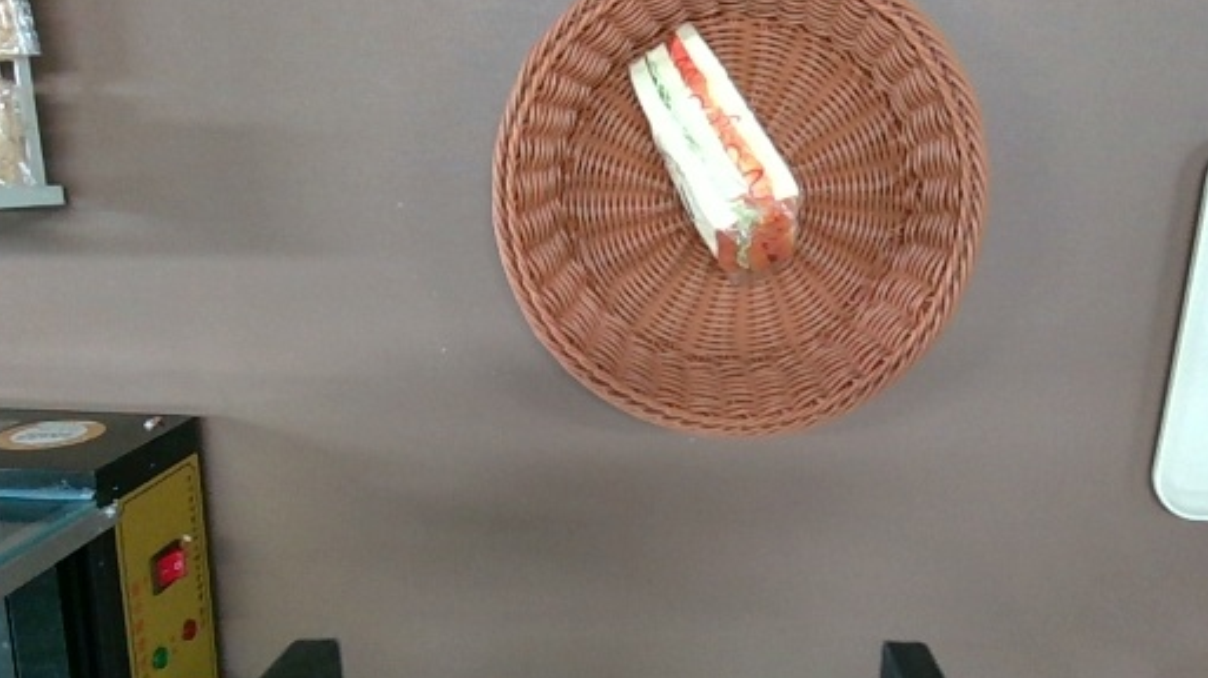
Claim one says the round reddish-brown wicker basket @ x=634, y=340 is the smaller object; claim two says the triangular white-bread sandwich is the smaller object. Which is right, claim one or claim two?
claim two

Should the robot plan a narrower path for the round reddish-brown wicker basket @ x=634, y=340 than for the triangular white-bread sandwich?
no

